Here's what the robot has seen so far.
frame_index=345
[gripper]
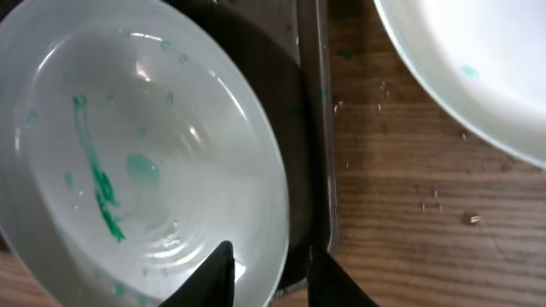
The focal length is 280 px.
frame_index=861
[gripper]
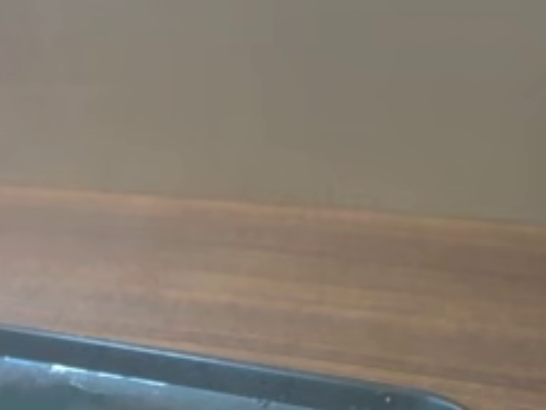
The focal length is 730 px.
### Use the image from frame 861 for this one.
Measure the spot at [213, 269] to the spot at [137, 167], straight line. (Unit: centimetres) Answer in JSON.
{"value_cm": 18.7}

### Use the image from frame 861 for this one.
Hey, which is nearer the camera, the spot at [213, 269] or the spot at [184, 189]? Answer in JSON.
{"value": "spot at [213, 269]"}

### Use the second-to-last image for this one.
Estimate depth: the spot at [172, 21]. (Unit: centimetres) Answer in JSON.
{"value_cm": 11.8}

